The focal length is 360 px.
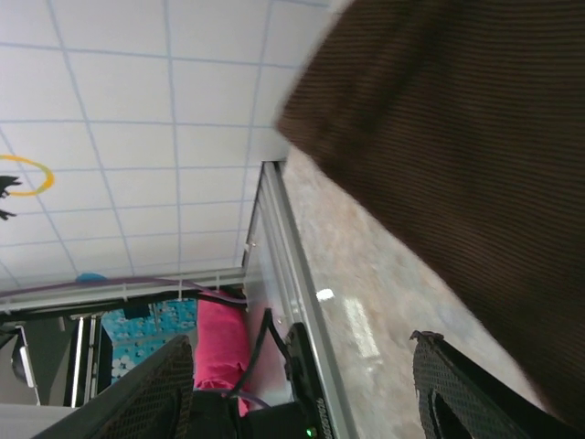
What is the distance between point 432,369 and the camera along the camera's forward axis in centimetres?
8.1

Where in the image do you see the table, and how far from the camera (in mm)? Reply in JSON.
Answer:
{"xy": [384, 301], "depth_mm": 219}

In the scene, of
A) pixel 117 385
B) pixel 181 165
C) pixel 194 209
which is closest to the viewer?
pixel 117 385

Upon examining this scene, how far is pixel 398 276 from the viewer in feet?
0.67

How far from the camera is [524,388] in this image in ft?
0.43

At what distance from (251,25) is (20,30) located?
19.1 cm

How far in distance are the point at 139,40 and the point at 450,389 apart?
360 mm

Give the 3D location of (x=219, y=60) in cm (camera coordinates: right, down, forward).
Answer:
(-7.6, -15.8, 35.3)

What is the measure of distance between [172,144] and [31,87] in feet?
0.46

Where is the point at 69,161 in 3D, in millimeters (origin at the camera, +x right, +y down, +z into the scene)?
(-260, -68, 408)

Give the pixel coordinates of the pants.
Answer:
[475, 165]

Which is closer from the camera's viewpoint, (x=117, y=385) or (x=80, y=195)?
(x=117, y=385)

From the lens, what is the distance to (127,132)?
39.4 centimetres

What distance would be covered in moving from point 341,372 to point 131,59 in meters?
0.33

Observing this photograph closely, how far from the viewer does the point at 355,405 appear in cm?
26.5

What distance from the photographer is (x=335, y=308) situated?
29.0 centimetres

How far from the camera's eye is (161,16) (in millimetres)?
308

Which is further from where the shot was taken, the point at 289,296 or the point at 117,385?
the point at 289,296

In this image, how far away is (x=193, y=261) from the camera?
64.1 centimetres
